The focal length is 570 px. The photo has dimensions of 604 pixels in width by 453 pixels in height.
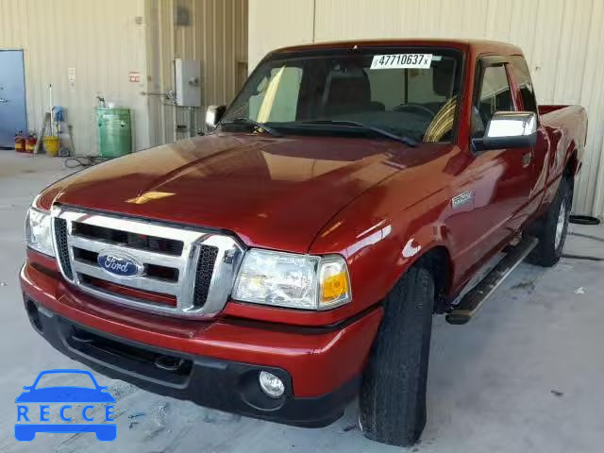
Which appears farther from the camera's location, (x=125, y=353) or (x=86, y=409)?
(x=86, y=409)

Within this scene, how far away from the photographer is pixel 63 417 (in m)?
2.45

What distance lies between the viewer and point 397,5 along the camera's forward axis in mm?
6926

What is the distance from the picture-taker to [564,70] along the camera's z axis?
6129 mm

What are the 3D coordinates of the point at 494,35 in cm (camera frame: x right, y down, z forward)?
(215, -214, 644)

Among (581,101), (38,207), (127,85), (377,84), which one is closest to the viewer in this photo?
(38,207)

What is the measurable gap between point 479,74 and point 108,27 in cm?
925

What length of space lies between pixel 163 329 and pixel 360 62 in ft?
6.01

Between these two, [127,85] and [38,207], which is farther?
[127,85]

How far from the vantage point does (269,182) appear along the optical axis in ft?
6.79

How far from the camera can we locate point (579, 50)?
6016mm

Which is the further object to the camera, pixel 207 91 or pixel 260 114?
pixel 207 91

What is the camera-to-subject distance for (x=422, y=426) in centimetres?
226

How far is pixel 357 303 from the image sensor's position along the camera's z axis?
5.87 ft

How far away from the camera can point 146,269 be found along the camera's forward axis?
1884 mm

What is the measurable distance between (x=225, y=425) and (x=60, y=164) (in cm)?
876

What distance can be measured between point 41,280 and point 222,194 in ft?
2.74

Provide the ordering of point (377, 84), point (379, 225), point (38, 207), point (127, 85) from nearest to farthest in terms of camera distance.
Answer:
1. point (379, 225)
2. point (38, 207)
3. point (377, 84)
4. point (127, 85)

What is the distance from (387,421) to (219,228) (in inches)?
38.6

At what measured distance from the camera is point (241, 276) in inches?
69.1

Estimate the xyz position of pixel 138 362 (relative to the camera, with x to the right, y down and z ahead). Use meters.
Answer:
(-0.56, 0.47, 1.98)

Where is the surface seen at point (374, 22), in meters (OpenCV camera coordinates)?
(0.89, -2.53, 7.11)

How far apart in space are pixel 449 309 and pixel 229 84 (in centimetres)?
928
